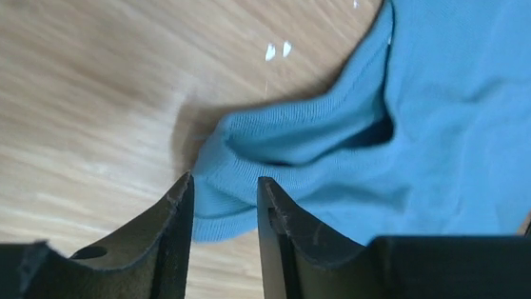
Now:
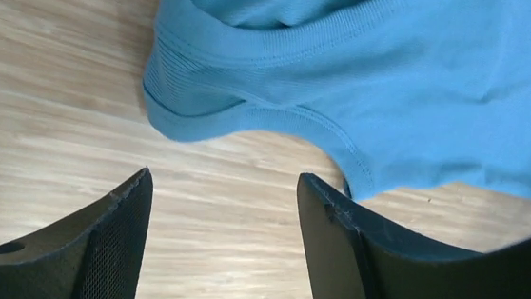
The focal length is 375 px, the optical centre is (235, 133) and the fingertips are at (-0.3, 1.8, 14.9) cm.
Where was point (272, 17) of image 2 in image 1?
[286, 156]
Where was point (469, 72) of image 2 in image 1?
[433, 199]
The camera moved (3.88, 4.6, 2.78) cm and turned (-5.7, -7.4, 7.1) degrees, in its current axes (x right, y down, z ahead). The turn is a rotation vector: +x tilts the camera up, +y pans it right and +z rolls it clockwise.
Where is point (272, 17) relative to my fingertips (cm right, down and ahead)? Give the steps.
In image 1: (286, 156)
Lens distortion: small
Corrected for the turn = (286, 156) rotated by (5.7, 7.4, -7.1) degrees = (337, 109)
Parallax in y = 109 - 17 = 92 px
Pixels from centre = 109 - 133 = -24 px
Depth = (focal length × move down - pixels from centre × move ahead) / parallax = (375 × 4.6 - (-24) × 2.78) / 92 = (1725 - (-66.72)) / 92 = 1791.72 / 92 = 19.5 cm
Right of the camera = (x - centre x) × depth / focal length = (272 - 235) × 19.5 / 375 = 1.9 cm
Down from the camera = (y - centre y) × depth / focal length = (17 - 133) × 19.5 / 375 = -6.0 cm
Offset = (right, down, depth) - fingertips = (1.9, -6.0, 19.5) - (-0.3, 1.8, 14.9) = (2.2, -7.8, 4.6) cm
Between the fingers? no
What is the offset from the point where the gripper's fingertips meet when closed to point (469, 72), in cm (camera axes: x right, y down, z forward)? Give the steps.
In image 1: (433, 199)
Lens distortion: small
Corrected for the turn = (433, 199) rotated by (5.7, 7.4, -7.1) degrees = (502, 135)
Parallax in y = 135 - 72 = 63 px
Pixels from centre = 135 - 133 = 2 px
Depth = (focal length × move down - pixels from centre × move ahead) / parallax = (375 × 4.6 - 2 × 2.78) / 63 = (1725 - 5.56) / 63 = 1719.44 / 63 = 27.3 cm
Right of the camera ≈ 17.2 cm
Down from the camera ≈ -4.4 cm
Offset = (right, down, depth) - fingertips = (17.2, -4.4, 27.3) - (-0.3, 1.8, 14.9) = (17.5, -6.2, 12.4) cm
Between the fingers? no
